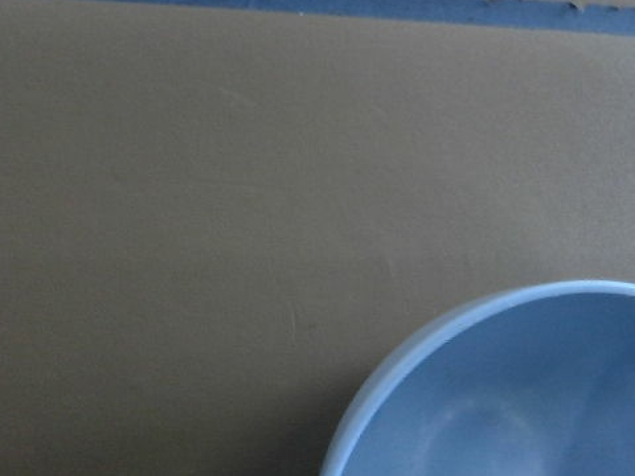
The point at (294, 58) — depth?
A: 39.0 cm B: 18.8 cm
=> B
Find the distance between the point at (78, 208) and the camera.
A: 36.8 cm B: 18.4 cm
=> B
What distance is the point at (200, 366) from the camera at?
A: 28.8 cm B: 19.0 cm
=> B
